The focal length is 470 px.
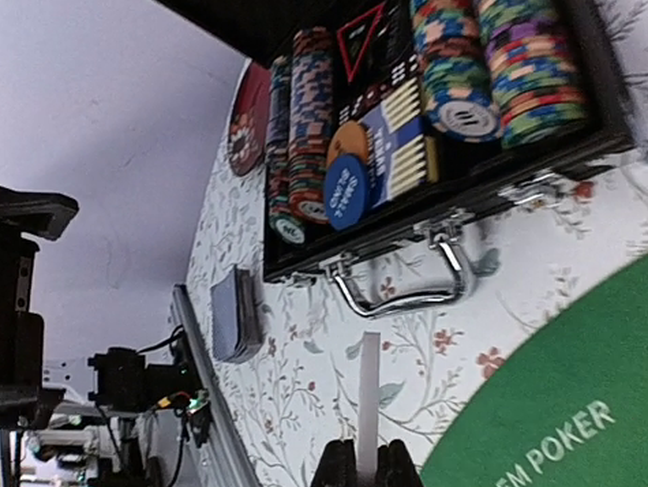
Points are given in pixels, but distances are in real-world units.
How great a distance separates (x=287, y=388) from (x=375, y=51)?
0.283 metres

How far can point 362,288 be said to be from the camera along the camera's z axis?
312 millimetres

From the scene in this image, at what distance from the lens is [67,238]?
2.297 feet

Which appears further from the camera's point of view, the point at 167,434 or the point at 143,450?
the point at 143,450

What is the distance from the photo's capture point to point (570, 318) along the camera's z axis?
173mm

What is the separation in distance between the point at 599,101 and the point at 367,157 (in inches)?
5.99

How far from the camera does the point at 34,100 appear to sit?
58.6 cm

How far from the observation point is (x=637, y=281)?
148mm

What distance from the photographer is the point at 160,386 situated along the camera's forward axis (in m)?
0.610

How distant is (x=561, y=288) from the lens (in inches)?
7.15

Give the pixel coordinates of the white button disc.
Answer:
(370, 374)

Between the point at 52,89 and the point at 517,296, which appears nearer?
the point at 517,296

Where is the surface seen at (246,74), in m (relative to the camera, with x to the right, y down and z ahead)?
(-0.098, -0.207, 0.543)

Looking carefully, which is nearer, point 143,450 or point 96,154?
point 96,154

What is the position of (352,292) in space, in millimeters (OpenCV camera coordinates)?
(18, 31, 294)

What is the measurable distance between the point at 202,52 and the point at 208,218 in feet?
0.845

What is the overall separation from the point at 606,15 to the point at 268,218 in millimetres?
291

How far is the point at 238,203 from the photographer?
1.830ft
